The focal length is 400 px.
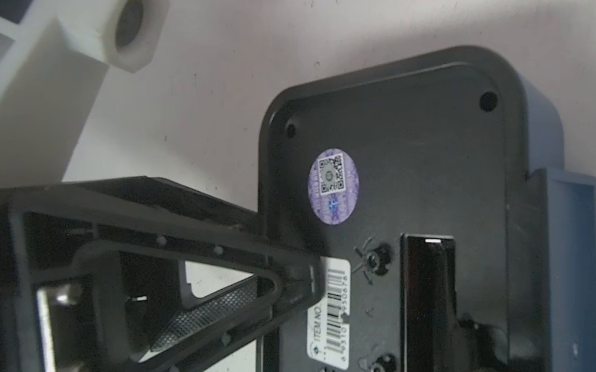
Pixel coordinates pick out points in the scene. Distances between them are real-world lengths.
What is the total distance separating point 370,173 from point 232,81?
135mm

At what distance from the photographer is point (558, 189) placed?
0.082m

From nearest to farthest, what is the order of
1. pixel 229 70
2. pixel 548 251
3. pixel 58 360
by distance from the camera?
1. pixel 548 251
2. pixel 58 360
3. pixel 229 70

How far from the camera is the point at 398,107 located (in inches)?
4.47

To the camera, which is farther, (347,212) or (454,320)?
(347,212)

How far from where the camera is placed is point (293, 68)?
196 millimetres

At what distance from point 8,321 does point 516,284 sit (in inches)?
4.72

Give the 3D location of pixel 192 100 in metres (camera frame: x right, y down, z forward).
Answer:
(-0.063, -0.050, 0.259)

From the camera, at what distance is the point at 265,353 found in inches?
5.77

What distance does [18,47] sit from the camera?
0.126 meters

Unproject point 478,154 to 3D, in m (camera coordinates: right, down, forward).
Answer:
(0.046, -0.008, 0.095)

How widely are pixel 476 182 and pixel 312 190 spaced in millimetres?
59

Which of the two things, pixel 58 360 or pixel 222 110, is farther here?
pixel 222 110

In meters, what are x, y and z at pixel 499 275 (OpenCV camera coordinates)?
(0.048, 0.020, 0.089)

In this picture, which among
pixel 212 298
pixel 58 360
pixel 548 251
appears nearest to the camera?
pixel 548 251

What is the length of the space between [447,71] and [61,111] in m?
0.121

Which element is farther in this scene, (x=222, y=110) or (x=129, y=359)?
(x=222, y=110)

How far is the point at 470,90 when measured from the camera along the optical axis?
9.7cm

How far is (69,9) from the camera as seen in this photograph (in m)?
0.125

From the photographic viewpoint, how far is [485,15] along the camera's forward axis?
129mm

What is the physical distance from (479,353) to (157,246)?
0.091 m

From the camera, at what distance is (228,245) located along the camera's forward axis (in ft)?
0.434

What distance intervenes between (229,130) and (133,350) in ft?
0.412
